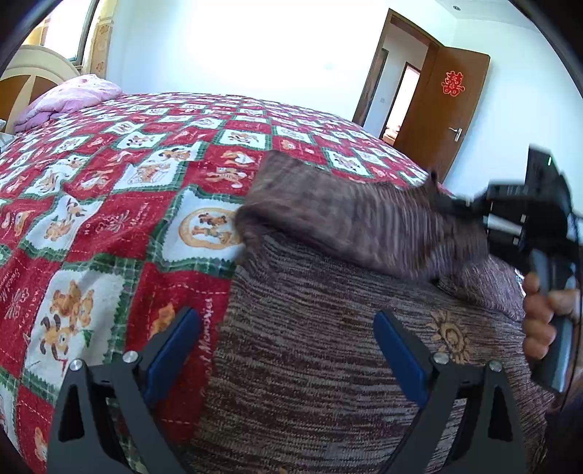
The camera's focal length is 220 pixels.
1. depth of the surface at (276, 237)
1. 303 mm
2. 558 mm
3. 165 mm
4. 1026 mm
3.
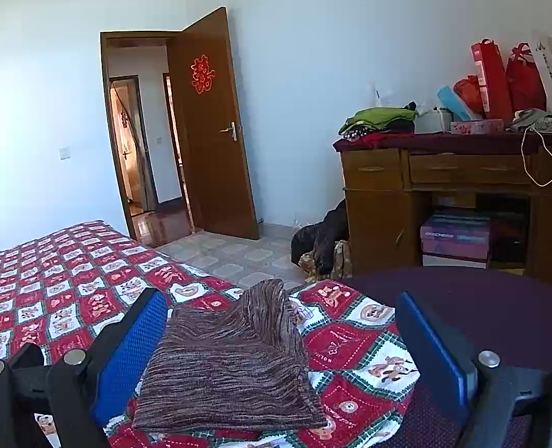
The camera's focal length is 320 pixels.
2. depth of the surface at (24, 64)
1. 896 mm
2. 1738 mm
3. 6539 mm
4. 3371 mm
2.
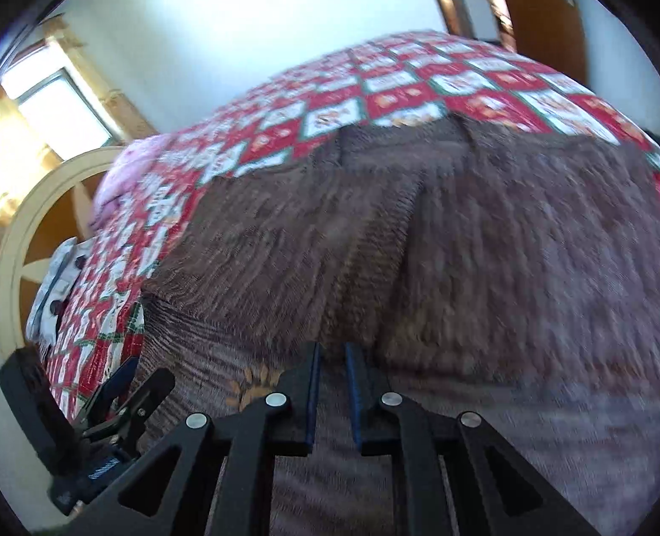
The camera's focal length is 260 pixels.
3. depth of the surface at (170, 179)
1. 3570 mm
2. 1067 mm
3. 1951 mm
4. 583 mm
4.
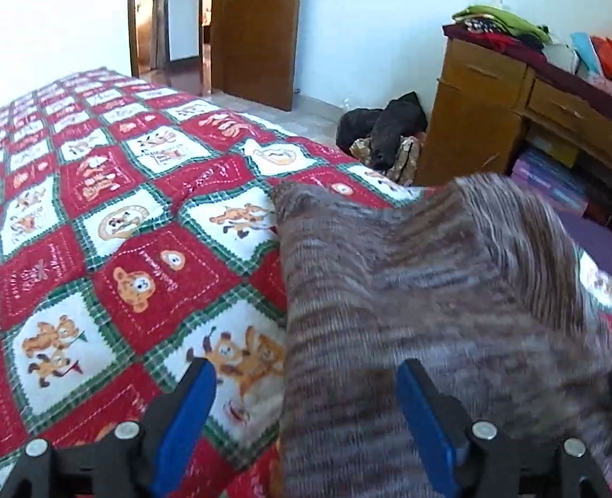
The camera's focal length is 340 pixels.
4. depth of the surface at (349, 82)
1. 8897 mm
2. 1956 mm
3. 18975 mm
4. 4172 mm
2.
